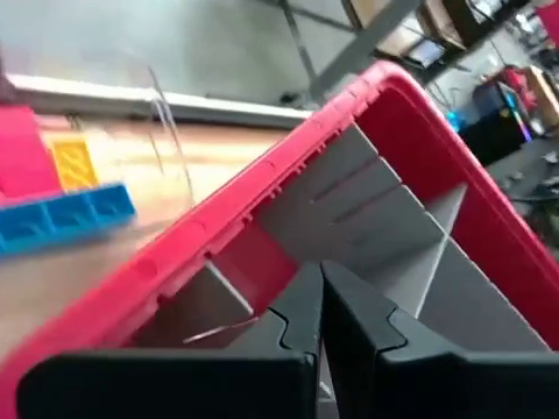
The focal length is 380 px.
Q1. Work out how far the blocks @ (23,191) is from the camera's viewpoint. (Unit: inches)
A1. Roughly 11.7in.

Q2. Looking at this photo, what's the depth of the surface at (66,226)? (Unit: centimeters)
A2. 28.1cm, roughly.

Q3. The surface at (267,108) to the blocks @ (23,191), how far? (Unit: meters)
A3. About 0.330m.

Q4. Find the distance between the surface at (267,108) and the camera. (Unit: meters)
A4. It's roughly 0.540m from the lens.

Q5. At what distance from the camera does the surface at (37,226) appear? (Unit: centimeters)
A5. Around 27.2cm.

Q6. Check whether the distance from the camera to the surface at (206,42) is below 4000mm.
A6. yes

